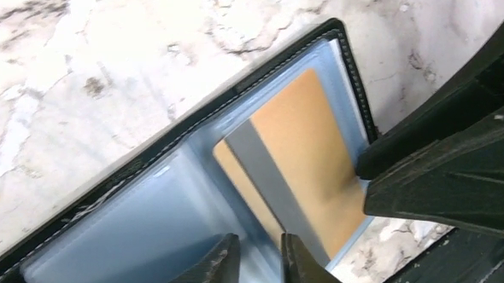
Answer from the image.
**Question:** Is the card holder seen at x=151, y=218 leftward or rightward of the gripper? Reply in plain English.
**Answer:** The lateral correction needed for the card holder seen at x=151, y=218 is to the left.

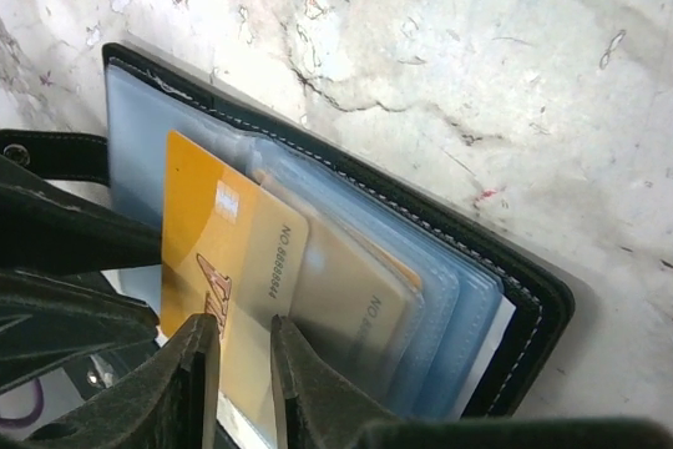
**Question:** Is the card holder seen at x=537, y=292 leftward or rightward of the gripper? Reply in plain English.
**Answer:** The lateral correction needed for the card holder seen at x=537, y=292 is to the right.

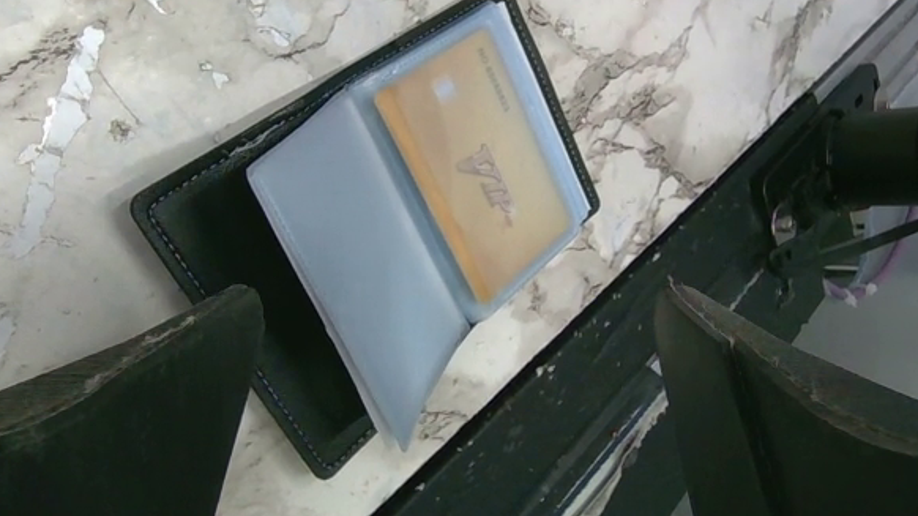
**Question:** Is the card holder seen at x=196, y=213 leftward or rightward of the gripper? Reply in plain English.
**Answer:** The lateral correction needed for the card holder seen at x=196, y=213 is to the left.

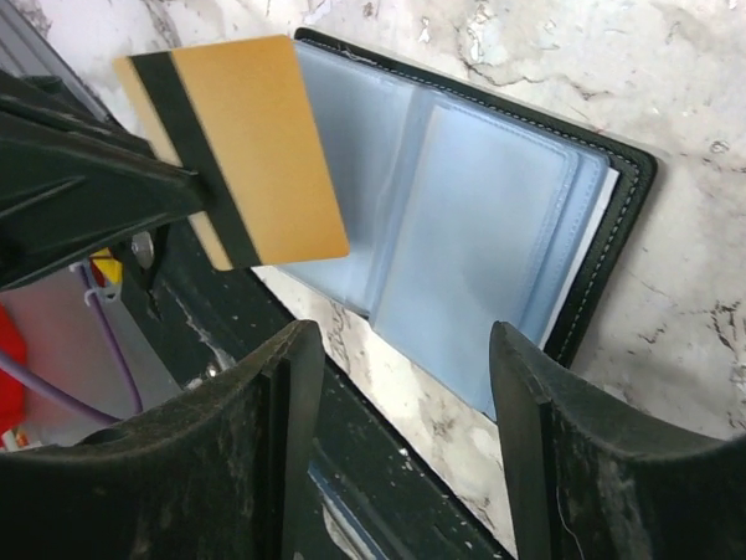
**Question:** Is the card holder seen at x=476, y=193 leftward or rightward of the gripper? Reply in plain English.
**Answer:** The lateral correction needed for the card holder seen at x=476, y=193 is to the right.

